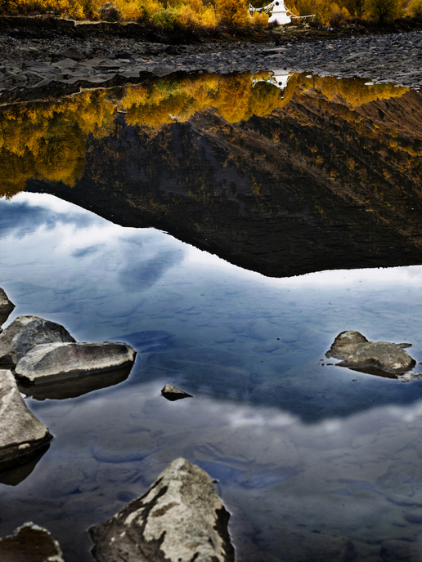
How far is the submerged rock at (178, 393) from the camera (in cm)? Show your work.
Edges: (166, 384), (191, 397)
True size ≈ 20.7 cm
Apparent size = √((191 - 166)² + (397 - 384)²) = 28 px
Focal length ≈ 550 px
Distance from the camera = focal length × true size / apparent size = 550 × 20.7 / 28 = 406.6 cm
